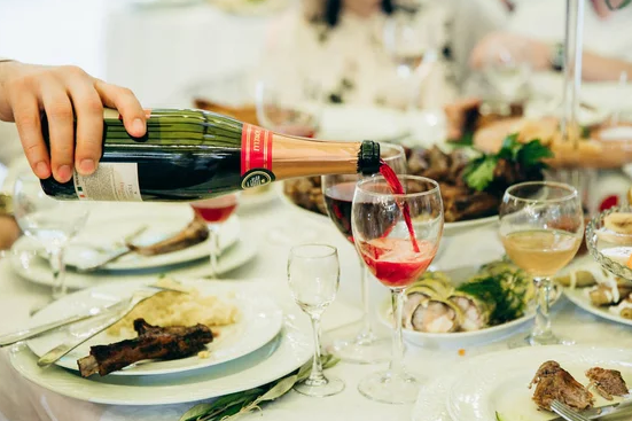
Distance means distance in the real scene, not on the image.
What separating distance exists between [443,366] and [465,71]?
2.48 metres

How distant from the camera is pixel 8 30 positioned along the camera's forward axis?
22.2 ft

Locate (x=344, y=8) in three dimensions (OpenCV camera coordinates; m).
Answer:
(0.12, -0.84, 3.31)

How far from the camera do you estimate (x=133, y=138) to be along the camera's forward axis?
3.34 ft

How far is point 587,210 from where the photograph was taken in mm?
1535

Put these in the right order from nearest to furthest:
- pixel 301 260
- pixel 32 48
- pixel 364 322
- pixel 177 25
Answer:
pixel 301 260 → pixel 364 322 → pixel 177 25 → pixel 32 48

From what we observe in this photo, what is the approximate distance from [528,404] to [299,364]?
287 millimetres

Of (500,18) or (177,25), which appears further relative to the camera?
(177,25)

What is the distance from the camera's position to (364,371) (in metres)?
1.05

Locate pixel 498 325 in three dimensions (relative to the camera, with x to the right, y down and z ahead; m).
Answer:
(0.25, 0.16, 1.11)

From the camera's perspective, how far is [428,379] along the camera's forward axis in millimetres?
1021

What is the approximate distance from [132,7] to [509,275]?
393 centimetres

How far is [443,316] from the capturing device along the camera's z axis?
1.09 metres

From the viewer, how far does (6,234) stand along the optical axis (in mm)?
1628

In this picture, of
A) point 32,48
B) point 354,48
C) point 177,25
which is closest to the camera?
point 354,48

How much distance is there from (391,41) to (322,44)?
1.00 m

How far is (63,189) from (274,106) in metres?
0.92

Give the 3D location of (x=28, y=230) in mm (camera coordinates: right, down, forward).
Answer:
(-469, 32, 1291)

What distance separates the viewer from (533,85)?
2404 millimetres

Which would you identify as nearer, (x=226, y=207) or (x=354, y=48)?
(x=226, y=207)

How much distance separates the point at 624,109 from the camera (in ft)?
6.61

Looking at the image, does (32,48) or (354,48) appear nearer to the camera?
(354,48)

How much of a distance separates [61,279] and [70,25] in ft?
19.9
